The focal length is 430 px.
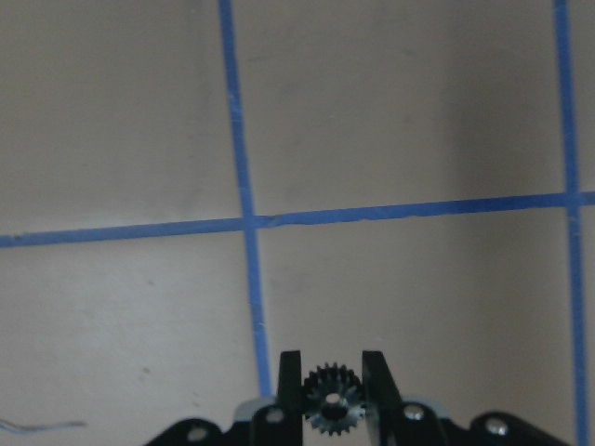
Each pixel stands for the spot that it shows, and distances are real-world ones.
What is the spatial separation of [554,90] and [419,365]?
22.5 cm

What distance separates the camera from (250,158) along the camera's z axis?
32.5 centimetres

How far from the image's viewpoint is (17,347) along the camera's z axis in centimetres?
34.8

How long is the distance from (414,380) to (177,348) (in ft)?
0.610

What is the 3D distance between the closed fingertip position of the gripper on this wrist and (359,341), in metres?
0.178

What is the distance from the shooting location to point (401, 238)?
1.063 ft

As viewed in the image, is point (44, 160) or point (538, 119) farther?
point (44, 160)

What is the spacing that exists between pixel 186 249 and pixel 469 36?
0.260 meters

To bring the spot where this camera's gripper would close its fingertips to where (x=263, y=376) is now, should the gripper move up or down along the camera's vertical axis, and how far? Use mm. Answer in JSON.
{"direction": "down", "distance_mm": 63}

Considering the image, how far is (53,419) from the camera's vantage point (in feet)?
1.154

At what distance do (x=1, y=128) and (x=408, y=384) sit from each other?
372 millimetres

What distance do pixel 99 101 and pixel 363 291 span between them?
0.246m

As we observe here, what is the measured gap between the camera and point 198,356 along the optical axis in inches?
13.40

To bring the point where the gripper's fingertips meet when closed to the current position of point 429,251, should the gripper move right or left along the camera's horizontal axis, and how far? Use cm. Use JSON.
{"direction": "right", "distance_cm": 8.5}

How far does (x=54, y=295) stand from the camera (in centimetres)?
34.2

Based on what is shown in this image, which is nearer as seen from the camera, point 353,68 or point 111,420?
point 353,68

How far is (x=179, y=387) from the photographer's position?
0.343 metres

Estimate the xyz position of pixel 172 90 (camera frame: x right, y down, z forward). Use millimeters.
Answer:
(-95, -99, 324)

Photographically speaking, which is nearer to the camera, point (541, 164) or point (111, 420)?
point (541, 164)

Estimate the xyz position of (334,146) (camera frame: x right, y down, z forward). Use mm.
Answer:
(26, -57, 321)

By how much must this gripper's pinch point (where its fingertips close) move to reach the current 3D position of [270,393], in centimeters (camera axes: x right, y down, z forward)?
(-3.5, 7.6, 18.0)

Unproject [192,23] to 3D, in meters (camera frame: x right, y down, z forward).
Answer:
(-0.079, -0.147, 0.319)

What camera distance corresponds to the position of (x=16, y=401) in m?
0.352

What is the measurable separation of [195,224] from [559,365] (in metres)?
0.296

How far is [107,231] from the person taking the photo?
335 mm
